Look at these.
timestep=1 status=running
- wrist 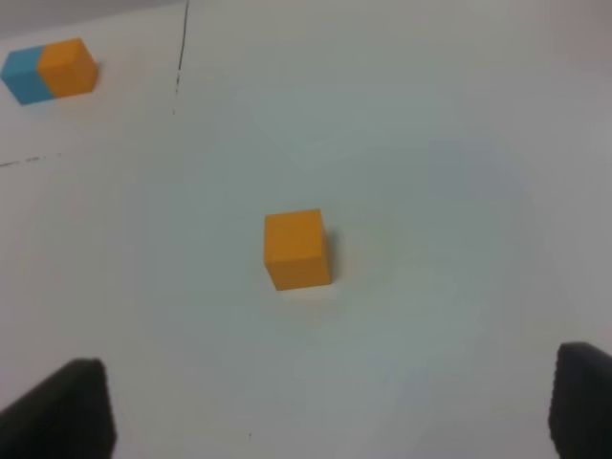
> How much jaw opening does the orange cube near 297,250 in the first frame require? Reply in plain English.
0.04 m
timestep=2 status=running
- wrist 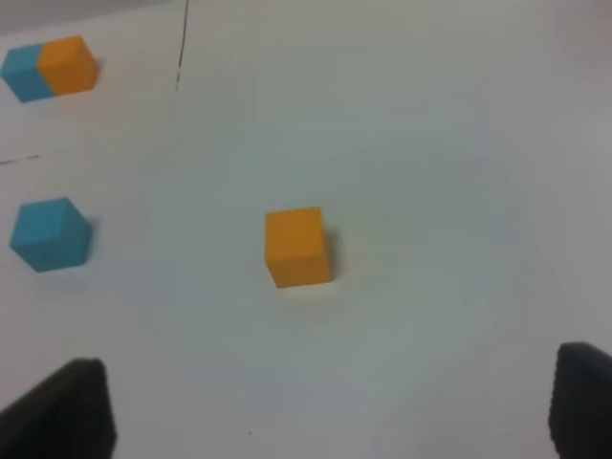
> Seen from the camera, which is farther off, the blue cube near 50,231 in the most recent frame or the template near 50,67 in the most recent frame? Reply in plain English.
The template.
